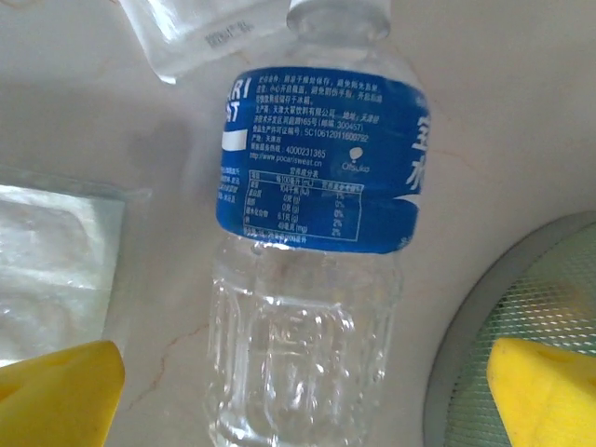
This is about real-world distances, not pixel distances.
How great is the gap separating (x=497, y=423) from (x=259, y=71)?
0.173 m

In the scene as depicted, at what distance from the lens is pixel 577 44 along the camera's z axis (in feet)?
0.608

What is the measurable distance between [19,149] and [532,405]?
0.161 meters

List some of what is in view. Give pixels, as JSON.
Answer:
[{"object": "clear blue-labelled bottle", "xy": [312, 233]}]

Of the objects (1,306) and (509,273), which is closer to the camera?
(1,306)

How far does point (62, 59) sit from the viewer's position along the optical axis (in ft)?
0.394

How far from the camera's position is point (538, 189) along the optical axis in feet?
0.639

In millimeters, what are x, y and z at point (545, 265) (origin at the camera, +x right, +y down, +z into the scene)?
(124, 22, 183)

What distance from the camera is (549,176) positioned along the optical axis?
0.195 m

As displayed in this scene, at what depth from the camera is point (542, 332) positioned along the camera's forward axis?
173 millimetres

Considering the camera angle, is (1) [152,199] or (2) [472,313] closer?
(1) [152,199]

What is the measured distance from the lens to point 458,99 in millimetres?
169

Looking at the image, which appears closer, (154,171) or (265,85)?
(265,85)

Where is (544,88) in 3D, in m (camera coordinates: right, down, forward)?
(0.125, -0.068, 0.184)

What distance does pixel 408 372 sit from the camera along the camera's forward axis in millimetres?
189

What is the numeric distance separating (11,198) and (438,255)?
0.176m

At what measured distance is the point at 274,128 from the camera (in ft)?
0.305

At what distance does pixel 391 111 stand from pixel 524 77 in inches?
5.13
